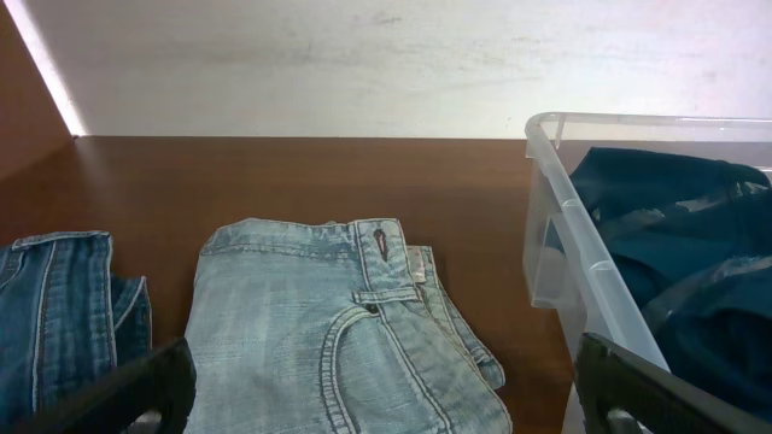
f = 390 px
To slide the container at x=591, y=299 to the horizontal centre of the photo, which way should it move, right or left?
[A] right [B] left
B

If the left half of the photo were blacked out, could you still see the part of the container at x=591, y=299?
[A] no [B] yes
B

